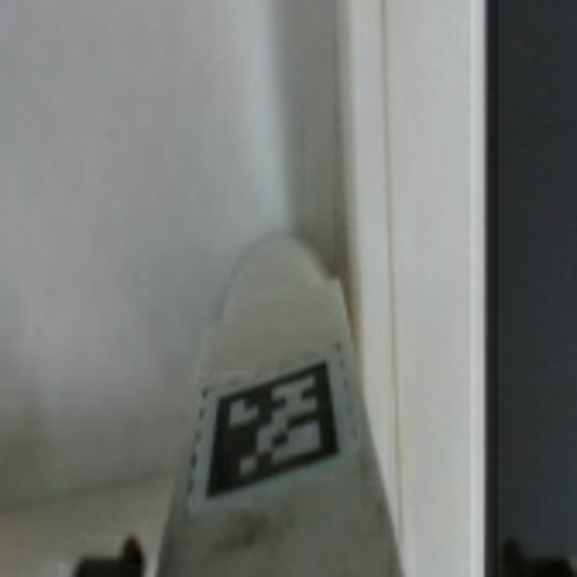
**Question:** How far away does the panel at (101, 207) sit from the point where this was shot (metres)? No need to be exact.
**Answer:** The panel at (101, 207) is at a depth of 0.14m.

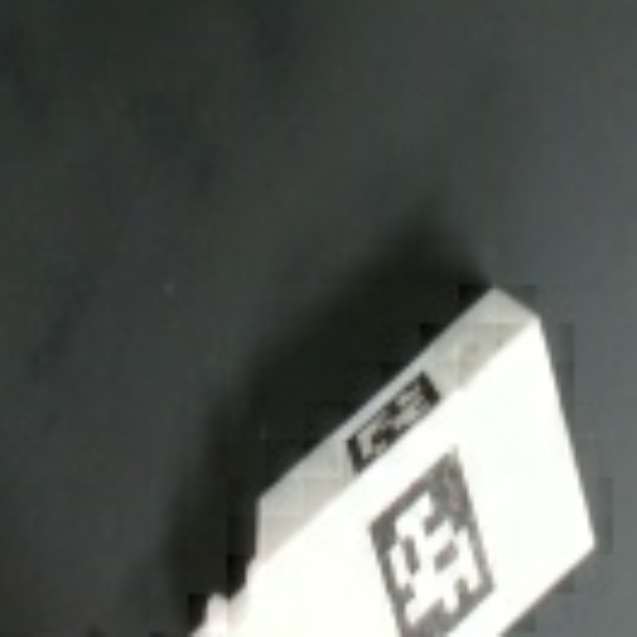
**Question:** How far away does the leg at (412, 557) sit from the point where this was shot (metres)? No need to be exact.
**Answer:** The leg at (412, 557) is at a depth of 0.15m.

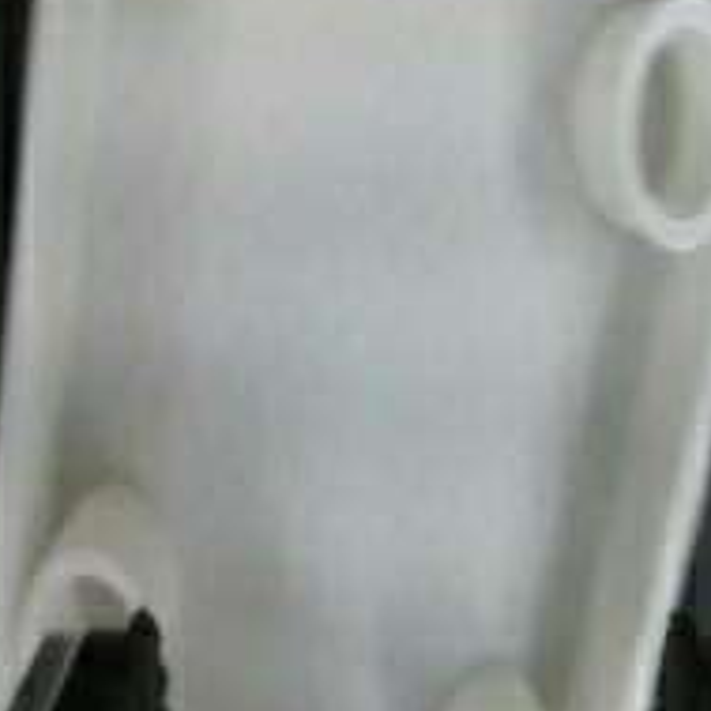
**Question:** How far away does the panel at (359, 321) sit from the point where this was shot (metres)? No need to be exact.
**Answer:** The panel at (359, 321) is at a depth of 0.17m.

